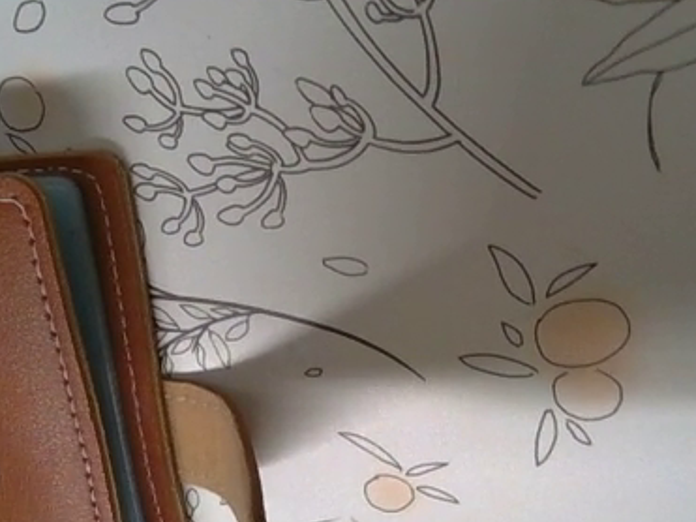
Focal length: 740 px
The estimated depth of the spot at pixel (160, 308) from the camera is 12.3cm.
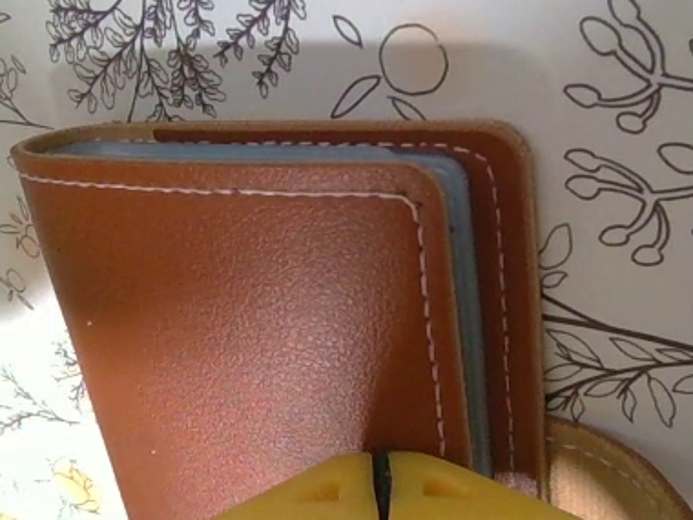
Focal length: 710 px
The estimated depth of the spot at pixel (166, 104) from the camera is 10.9cm.
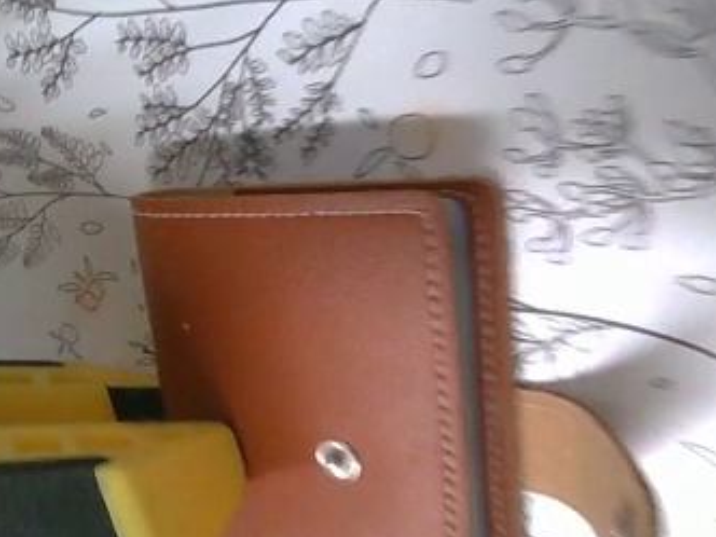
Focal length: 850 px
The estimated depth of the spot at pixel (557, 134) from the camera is 14.8cm.
